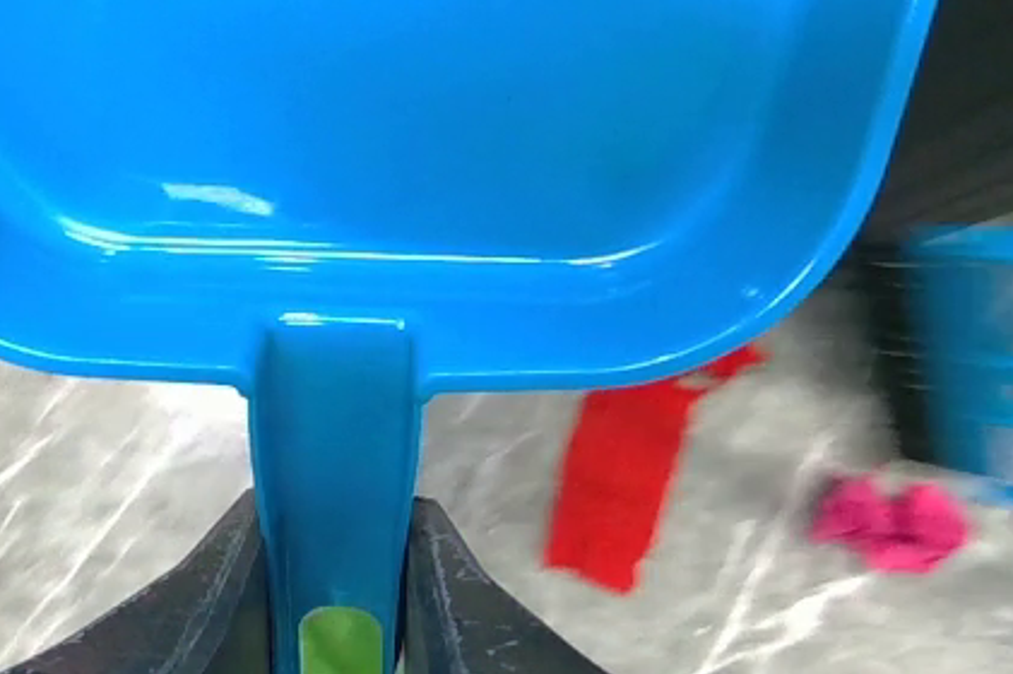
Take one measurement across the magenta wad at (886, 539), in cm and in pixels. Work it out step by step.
Real size ≈ 3.7 cm
Endpoints: (882, 571), (895, 485)
Size in the image = √((895 − 882)² + (571 − 485)²) = 87 px
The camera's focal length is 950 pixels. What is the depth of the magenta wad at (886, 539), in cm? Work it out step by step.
Distance from the camera = focal length × real size / size in the image = 950 × 3.7 / 87 = 40.4 cm
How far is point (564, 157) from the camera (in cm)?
11.4
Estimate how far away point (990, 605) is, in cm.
41.0
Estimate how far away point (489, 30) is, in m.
0.106
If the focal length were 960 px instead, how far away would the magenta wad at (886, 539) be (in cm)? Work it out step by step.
Distance from the camera = focal length × real size / size in the image = 960 × 3.7 / 87 = 40.8 cm
